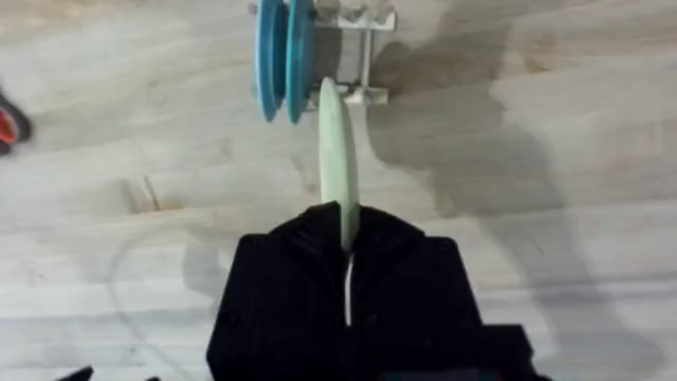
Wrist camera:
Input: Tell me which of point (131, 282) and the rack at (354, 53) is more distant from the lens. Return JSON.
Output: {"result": "point (131, 282)"}
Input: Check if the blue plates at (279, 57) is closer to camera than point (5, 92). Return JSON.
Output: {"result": true}
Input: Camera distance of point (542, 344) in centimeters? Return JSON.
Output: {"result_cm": 44.0}
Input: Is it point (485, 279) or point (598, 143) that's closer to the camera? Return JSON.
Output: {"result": "point (598, 143)"}
